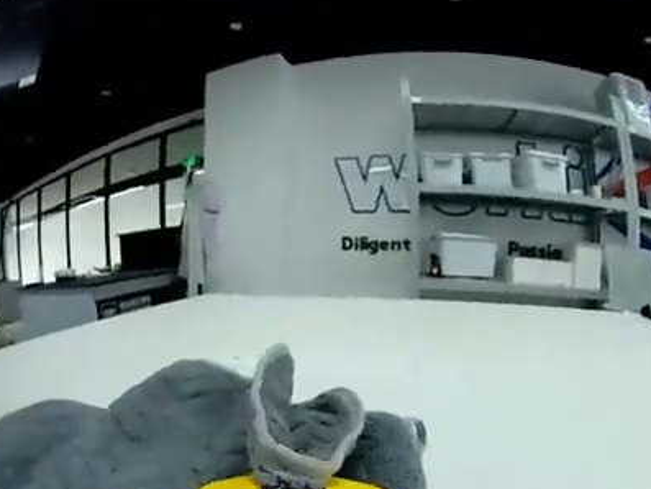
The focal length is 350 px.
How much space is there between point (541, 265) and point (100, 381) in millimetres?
2316

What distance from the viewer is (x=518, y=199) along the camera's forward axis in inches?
92.03

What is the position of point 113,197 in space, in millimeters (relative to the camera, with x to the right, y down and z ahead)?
(-2733, -748, 3966)

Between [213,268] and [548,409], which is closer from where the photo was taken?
[548,409]

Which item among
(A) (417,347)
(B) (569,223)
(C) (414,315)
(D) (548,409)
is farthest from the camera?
(B) (569,223)

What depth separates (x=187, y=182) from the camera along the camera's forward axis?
2.621 meters

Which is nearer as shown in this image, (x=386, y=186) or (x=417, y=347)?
(x=417, y=347)

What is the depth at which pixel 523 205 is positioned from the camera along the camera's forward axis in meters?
2.332

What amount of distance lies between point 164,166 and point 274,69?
73.62 inches

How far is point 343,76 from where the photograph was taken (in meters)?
2.697

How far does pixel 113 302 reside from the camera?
78.50 inches

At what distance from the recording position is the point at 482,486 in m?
0.162

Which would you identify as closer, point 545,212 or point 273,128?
point 545,212

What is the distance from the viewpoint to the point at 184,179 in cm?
367.2

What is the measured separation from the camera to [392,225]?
2.601m

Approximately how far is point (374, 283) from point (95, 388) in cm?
241.2

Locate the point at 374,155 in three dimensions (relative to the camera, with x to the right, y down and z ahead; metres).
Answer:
(0.389, -0.707, 2.648)

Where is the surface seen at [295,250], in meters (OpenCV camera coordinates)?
(-0.231, 0.045, 2.744)

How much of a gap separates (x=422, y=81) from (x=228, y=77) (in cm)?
162.9

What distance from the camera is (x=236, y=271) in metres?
2.744

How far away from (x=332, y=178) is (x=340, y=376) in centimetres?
244.1

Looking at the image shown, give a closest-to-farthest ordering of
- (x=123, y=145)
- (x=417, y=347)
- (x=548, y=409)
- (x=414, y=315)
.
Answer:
(x=548, y=409) < (x=417, y=347) < (x=414, y=315) < (x=123, y=145)

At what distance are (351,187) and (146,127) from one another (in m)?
2.797
